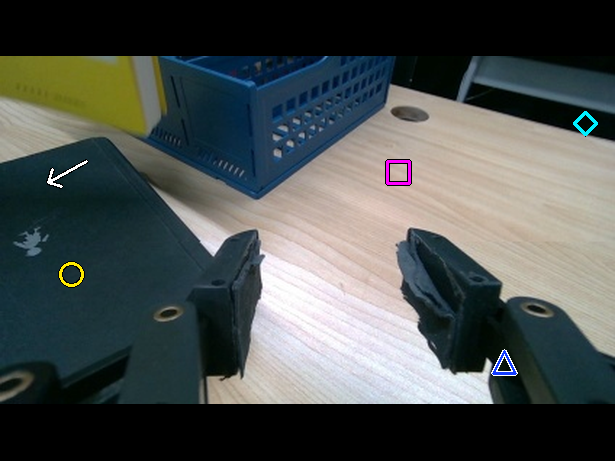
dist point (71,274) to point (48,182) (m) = 0.09
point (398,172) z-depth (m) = 0.31
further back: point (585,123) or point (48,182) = point (585,123)
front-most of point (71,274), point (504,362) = point (504,362)
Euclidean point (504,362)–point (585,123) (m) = 2.25
